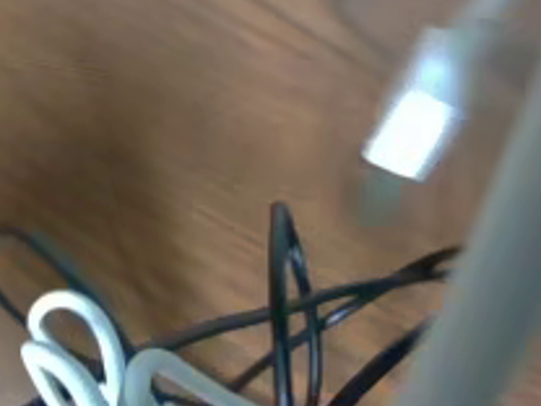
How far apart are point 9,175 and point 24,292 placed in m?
0.068

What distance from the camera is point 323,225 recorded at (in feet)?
1.548

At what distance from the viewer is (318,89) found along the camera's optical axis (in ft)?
1.624

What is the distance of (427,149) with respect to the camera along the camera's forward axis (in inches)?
19.38

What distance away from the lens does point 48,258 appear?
445 mm

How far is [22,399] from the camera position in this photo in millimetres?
422

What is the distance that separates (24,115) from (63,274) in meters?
0.096

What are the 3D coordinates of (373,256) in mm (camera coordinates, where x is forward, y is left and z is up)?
(470, -52, -28)

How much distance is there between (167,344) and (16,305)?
83 millimetres

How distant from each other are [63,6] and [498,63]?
9.97 inches

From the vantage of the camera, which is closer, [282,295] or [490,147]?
[282,295]

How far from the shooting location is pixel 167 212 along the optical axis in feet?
1.517

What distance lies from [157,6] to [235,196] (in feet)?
0.412

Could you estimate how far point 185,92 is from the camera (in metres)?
0.484

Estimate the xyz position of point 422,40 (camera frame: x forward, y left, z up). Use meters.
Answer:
(0.512, -0.084, 0.094)

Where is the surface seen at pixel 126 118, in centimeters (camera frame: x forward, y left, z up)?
(47.5, 8.3, 4.8)

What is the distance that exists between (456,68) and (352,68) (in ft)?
0.191

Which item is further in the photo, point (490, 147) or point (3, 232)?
point (490, 147)

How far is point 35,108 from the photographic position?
469 mm

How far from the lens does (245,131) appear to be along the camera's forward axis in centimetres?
48.2
